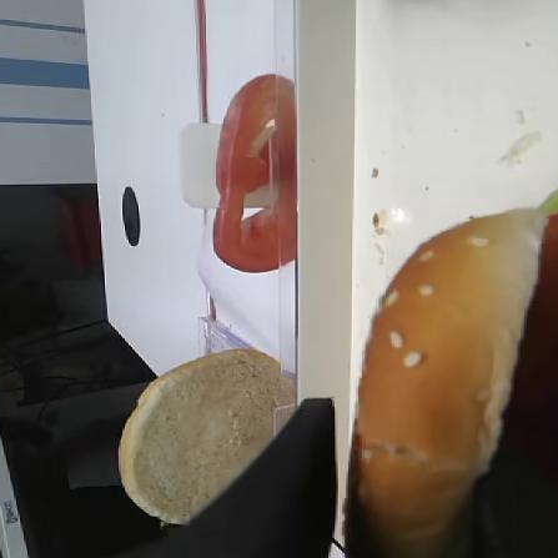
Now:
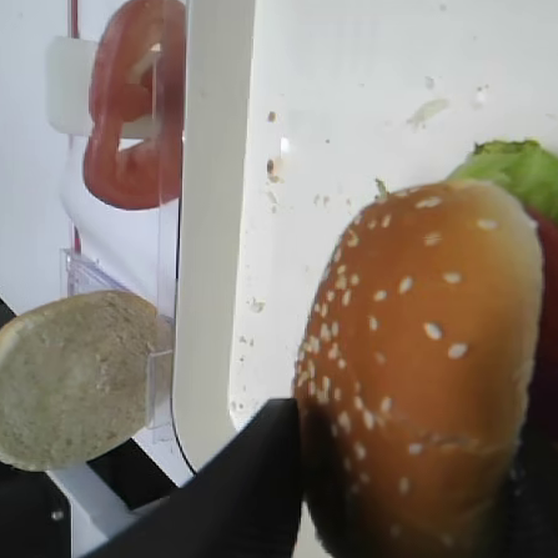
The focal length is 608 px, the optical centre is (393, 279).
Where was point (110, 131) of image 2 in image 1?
[234, 202]
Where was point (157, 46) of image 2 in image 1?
[272, 122]
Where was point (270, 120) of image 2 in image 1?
[374, 176]
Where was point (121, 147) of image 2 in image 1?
[245, 216]
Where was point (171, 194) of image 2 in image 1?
[289, 255]
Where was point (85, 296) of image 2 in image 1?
[218, 354]
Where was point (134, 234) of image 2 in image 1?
[260, 297]
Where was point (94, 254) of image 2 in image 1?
[227, 319]
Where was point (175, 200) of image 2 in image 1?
[293, 261]
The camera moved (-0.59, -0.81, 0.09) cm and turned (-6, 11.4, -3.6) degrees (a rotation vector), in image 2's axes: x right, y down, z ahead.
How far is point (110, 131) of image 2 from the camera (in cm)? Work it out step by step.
Match in image 1: (234, 202)
Lens distortion: small
Corrected for the turn = (234, 202) rotated by (6, -11.4, 3.6) degrees = (99, 112)
Disparity in y = 112 - 131 = -19 px
Pixels from centre = 112 - 279 = -167 px
Depth = (focal length * move down - pixels from centre * move ahead) / disparity = (608 * (-0.81) - (-167) * 0.09) / (-19) = (-492.48 - (-15.03)) / (-19) = -477.45 / (-19) = 25.1 cm
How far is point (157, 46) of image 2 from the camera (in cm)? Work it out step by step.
Match in image 1: (272, 122)
Lens distortion: small
Corrected for the turn = (272, 122) rotated by (6, -11.4, 3.6) degrees = (146, 27)
Disparity in y = 27 - 46 = -19 px
Pixels from centre = 27 - 279 = -252 px
Depth = (focal length * move down - pixels from centre * move ahead) / disparity = (608 * (-0.81) - (-252) * 0.09) / (-19) = (-492.48 - (-22.68)) / (-19) = -469.8 / (-19) = 24.7 cm
